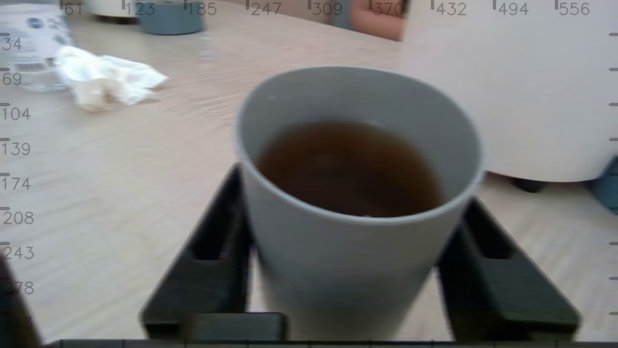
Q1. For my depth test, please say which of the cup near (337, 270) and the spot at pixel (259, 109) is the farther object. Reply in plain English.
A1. That's the spot at pixel (259, 109).

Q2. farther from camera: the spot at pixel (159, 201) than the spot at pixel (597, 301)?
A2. yes

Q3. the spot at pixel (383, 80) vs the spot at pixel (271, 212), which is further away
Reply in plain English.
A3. The more distant is the spot at pixel (383, 80).

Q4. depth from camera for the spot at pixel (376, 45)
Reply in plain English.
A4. Its depth is about 62.9 cm.

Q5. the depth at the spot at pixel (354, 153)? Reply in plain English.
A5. Around 12.1 cm.

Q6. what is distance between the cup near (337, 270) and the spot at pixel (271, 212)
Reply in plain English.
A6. About 1.9 cm.

